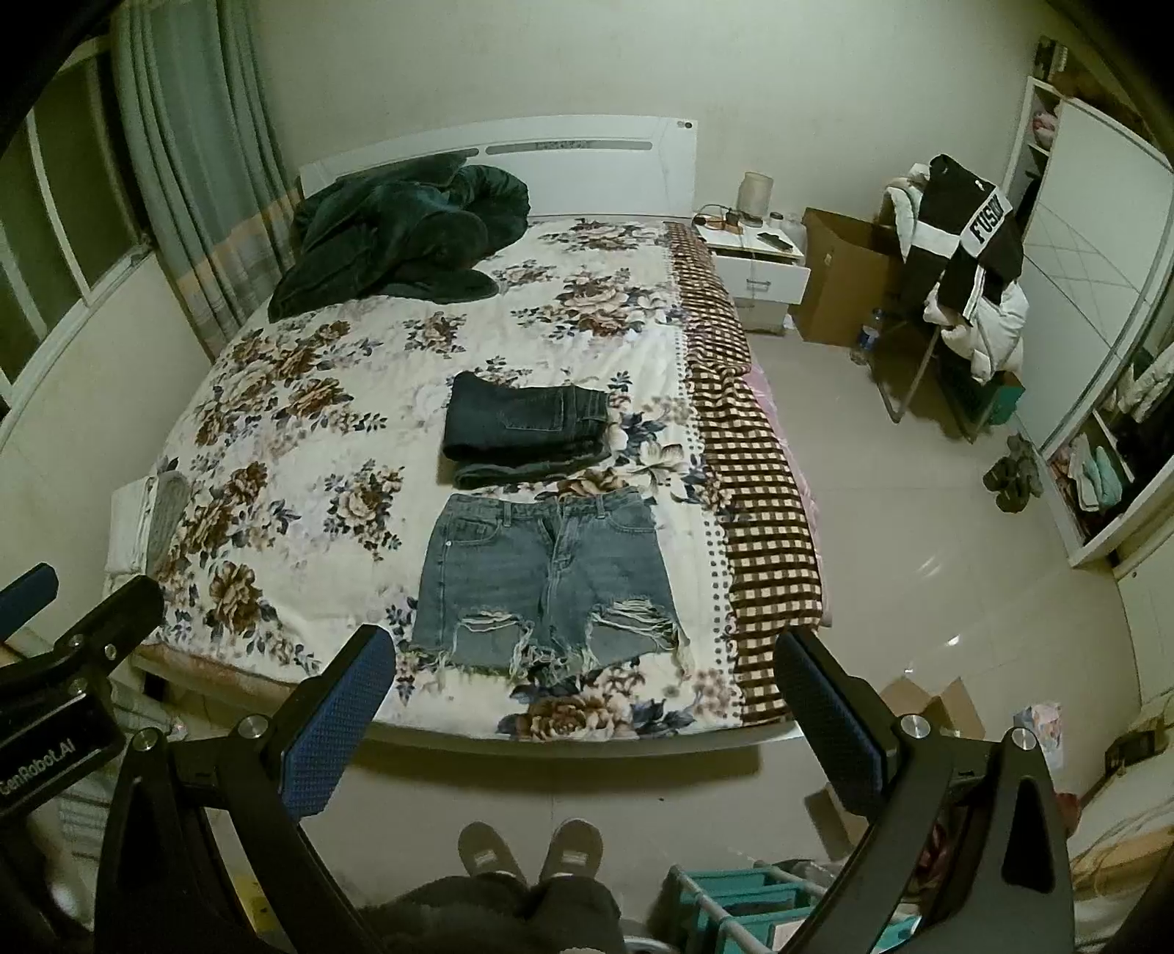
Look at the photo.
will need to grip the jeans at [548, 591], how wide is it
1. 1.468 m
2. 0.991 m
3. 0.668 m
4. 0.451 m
4.
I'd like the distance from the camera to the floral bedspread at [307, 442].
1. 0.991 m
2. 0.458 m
1.
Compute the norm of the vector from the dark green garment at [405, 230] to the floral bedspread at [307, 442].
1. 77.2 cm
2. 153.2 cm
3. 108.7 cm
1.
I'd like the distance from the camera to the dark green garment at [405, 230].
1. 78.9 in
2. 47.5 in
2.
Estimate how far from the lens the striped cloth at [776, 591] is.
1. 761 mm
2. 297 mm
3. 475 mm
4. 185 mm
1.
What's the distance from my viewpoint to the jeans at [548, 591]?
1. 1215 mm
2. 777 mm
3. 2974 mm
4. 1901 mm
2.
